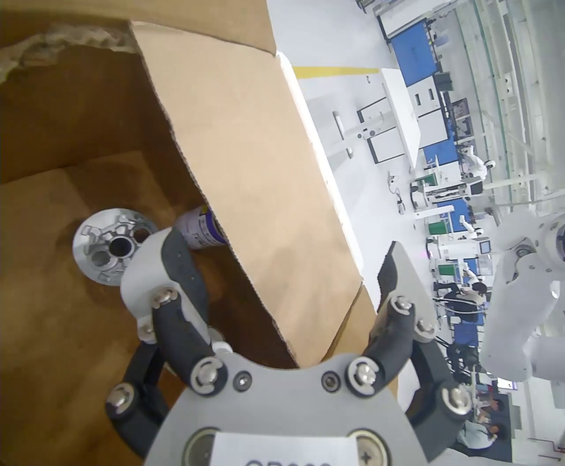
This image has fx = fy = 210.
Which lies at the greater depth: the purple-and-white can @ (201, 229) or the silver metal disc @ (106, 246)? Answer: The purple-and-white can
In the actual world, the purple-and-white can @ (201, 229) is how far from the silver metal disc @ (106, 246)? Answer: 7.1 cm
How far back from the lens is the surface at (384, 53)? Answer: 399.9 cm
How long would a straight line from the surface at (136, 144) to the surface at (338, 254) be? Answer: 22.7 cm
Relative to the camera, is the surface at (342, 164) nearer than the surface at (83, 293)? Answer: No
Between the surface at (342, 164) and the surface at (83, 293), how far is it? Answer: 215.1 cm
